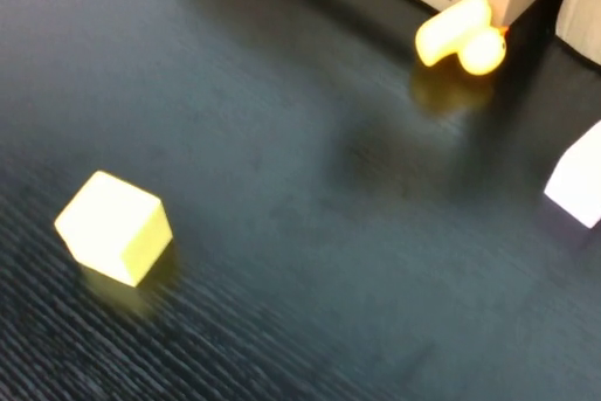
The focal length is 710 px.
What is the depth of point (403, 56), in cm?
45.1
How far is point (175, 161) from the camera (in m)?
0.40
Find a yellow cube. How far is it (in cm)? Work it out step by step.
Position in the image: (112, 227)
Endpoints: (88, 267), (140, 188)
Apparent size = sqrt((140 - 88)^2 + (267 - 188)^2) = 95 px
Real size ≈ 4.9 cm
Depth = focal length * real size / apparent size = 710 * 4.9 / 95 = 36.6 cm
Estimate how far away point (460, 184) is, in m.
0.41
